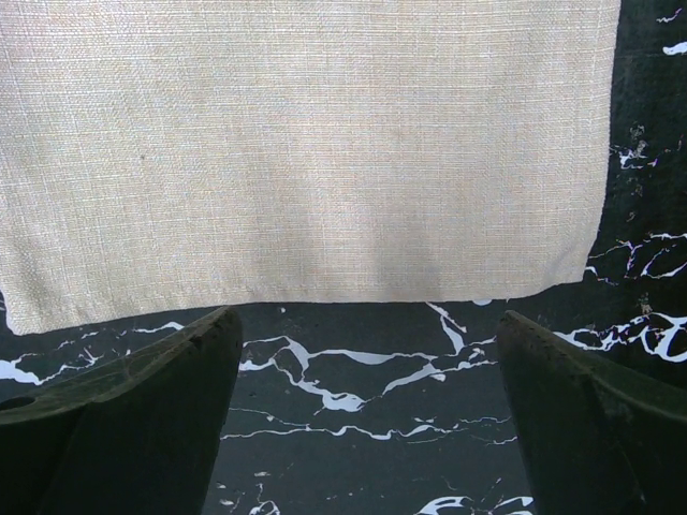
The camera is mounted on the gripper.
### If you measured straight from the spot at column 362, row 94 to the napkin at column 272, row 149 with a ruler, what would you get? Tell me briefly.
~4.2 cm

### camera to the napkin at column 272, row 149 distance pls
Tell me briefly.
Roughly 18.9 cm.

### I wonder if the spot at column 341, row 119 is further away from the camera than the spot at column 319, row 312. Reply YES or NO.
NO

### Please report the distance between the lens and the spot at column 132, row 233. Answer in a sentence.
The depth is 19.7 cm.

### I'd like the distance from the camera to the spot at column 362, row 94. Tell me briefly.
18.1 cm.

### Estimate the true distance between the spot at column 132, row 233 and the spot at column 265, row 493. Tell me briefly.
Somewhere around 15.6 cm.

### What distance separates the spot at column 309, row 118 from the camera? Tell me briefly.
Looks like 18.4 cm.

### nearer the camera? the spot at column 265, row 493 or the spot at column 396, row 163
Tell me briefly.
Closer: the spot at column 396, row 163

